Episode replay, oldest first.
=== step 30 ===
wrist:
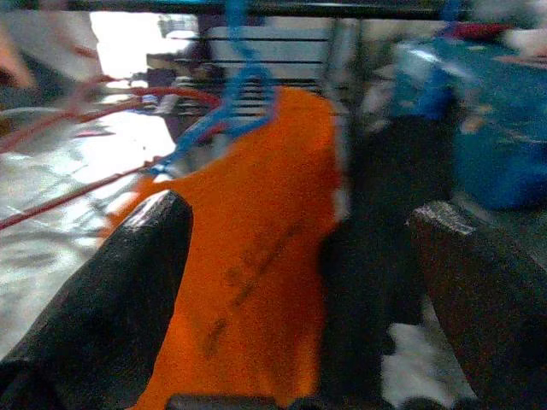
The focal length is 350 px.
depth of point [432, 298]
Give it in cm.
The depth of point [432, 298] is 9.4 cm.
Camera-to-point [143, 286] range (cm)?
From the lens, point [143, 286] is about 6.9 cm away.
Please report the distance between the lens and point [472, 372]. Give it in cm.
Looking through the camera, point [472, 372] is about 7.6 cm away.
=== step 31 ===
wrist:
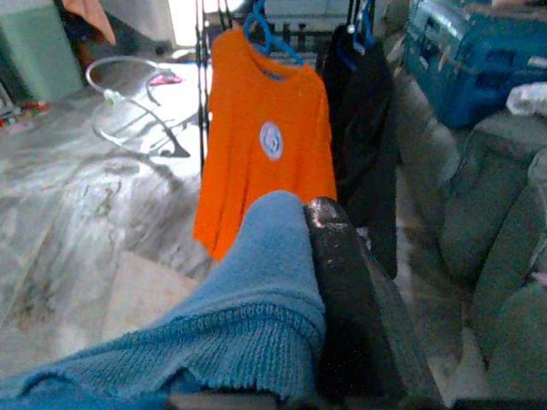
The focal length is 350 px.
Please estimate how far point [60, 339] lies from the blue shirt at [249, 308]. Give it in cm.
Point [60, 339] and the blue shirt at [249, 308] are 110.8 cm apart.
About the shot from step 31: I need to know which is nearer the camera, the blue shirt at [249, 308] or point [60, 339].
Of point [60, 339] and the blue shirt at [249, 308], the one nearer the lens is the blue shirt at [249, 308].
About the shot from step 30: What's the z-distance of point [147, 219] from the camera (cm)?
Point [147, 219] is at a depth of 8.2 cm.
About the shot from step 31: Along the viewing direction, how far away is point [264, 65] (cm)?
Point [264, 65] appears at a camera distance of 63.9 cm.
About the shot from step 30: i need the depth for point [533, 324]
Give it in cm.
Point [533, 324] lies at roughly 6.2 cm from the camera.
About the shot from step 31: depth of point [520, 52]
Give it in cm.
The range from the camera to point [520, 52] is 80.0 cm.
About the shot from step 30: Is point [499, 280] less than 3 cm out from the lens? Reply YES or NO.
NO
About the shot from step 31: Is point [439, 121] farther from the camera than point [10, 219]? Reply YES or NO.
NO
